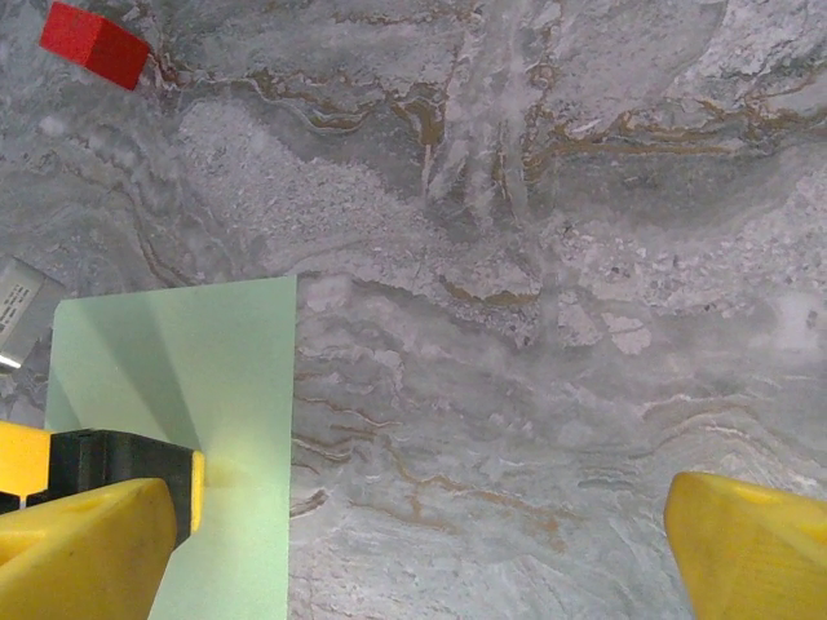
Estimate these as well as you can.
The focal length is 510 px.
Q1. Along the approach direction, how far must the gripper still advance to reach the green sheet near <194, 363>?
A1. 15.3 cm.

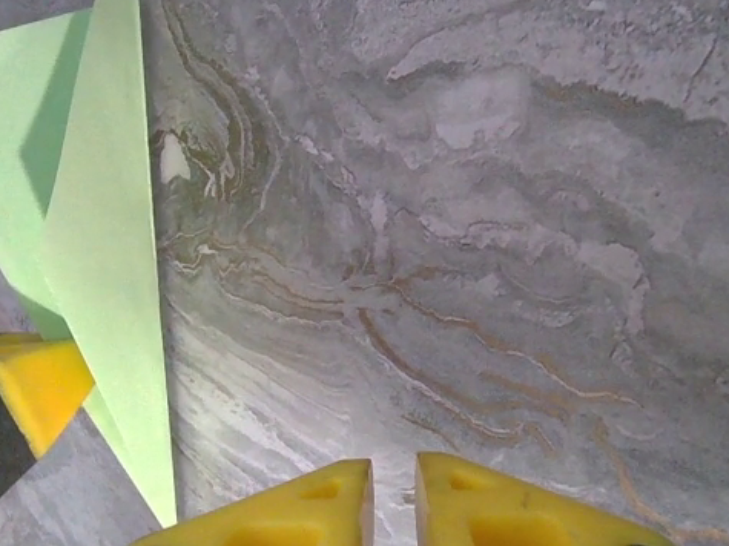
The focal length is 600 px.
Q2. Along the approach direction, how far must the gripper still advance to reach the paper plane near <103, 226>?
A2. 15.9 cm.

